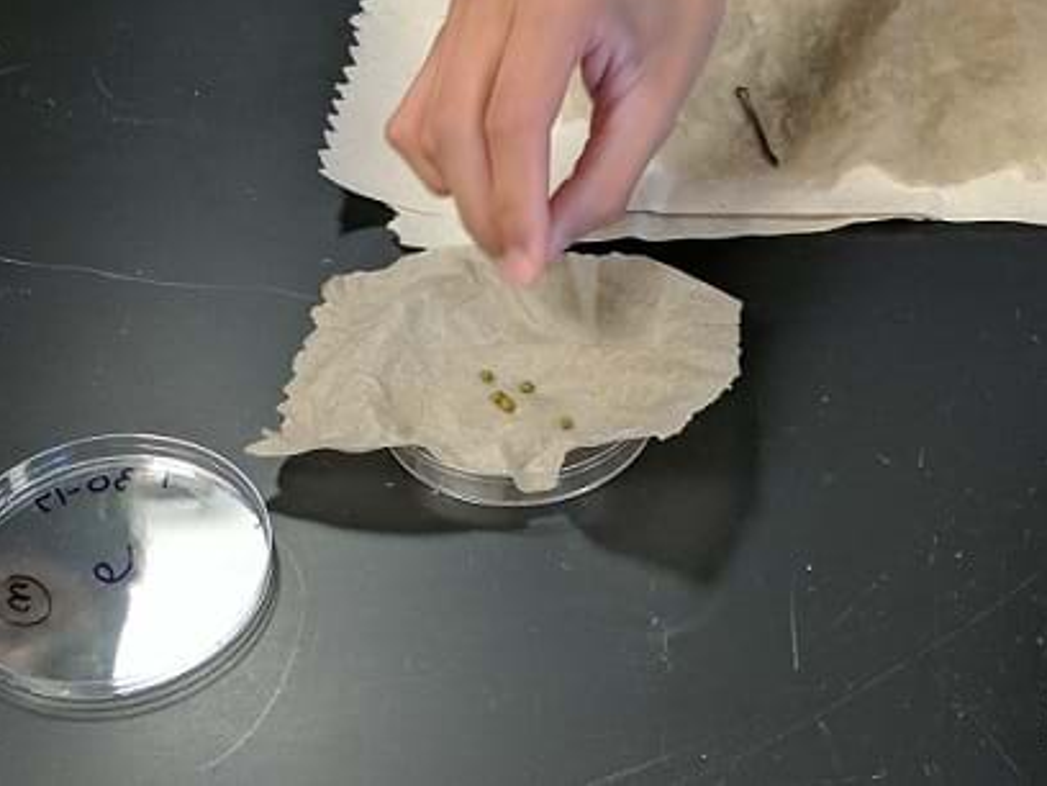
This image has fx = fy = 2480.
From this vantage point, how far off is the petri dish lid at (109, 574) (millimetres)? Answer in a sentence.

The distance between the lens and the petri dish lid at (109, 574) is 696 mm.

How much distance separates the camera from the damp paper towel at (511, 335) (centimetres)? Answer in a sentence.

The z-distance from the camera to the damp paper towel at (511, 335) is 74.7 cm.

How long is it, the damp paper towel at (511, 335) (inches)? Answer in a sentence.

The estimate for the length of the damp paper towel at (511, 335) is 5.2 in.

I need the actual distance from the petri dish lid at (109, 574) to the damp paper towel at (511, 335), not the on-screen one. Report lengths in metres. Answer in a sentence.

The actual distance between the petri dish lid at (109, 574) and the damp paper towel at (511, 335) is close to 0.141 m.

